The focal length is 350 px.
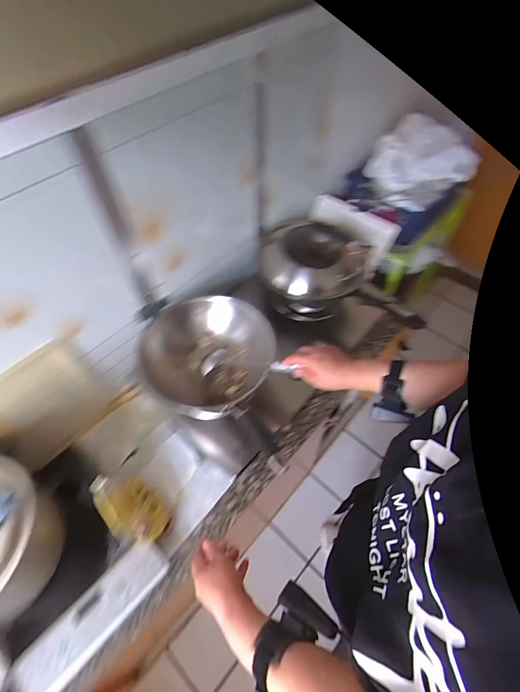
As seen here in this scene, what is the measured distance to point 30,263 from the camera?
0.571m

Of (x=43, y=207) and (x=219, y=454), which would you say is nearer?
(x=43, y=207)

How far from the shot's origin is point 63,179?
526 mm

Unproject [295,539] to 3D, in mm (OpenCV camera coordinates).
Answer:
(126, 682, 1234)

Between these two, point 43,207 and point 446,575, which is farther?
point 43,207

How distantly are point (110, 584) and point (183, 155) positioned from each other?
0.810 m

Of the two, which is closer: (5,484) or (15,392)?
(5,484)

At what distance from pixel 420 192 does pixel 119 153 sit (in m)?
0.754

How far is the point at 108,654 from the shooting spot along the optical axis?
642 mm

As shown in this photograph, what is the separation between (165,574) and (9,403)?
443 millimetres

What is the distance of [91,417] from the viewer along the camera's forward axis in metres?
0.828

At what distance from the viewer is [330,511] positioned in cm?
125.6

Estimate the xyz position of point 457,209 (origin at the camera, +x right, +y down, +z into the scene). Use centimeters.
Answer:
(61.1, -42.4, 108.2)

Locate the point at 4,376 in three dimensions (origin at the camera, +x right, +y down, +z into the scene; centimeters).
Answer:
(-46.5, 5.6, 63.7)

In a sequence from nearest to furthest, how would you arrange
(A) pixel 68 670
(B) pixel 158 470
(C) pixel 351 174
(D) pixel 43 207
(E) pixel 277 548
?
1. (D) pixel 43 207
2. (A) pixel 68 670
3. (B) pixel 158 470
4. (C) pixel 351 174
5. (E) pixel 277 548

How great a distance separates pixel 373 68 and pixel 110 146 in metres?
0.646

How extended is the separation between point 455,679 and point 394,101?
1.187 m

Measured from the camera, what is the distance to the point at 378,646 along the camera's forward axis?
304 mm

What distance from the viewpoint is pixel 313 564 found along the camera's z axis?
115.7cm

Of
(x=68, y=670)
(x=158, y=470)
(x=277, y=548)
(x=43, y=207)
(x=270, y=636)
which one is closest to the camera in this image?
(x=270, y=636)

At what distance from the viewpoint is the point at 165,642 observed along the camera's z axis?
41.36 inches

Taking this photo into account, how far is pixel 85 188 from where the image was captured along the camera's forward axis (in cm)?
56.4

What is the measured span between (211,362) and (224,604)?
449 mm
